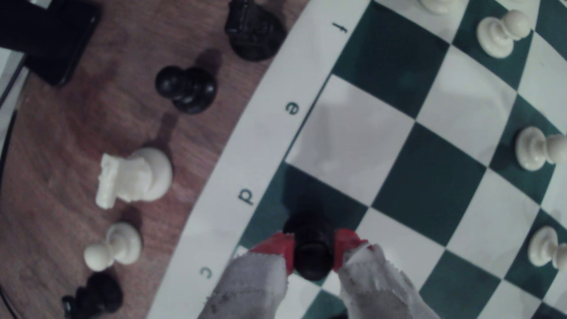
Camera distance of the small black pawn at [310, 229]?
11.7 cm.
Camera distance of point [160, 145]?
14.4 cm.
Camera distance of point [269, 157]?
14.0 cm.
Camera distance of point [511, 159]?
13.2 cm.
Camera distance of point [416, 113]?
13.5 cm.
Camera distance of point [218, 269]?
14.3 cm.
